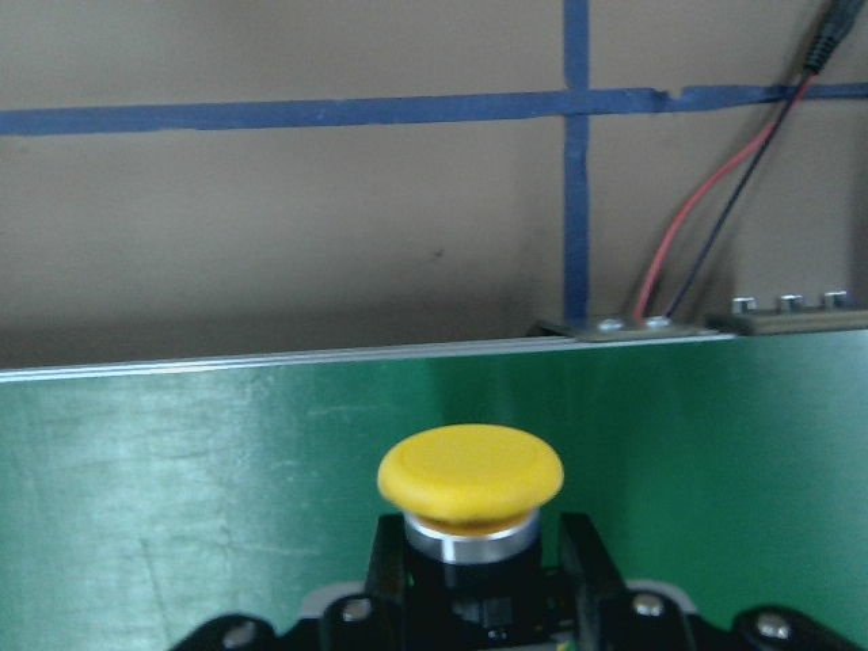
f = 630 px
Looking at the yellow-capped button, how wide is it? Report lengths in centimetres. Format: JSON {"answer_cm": 4.2}
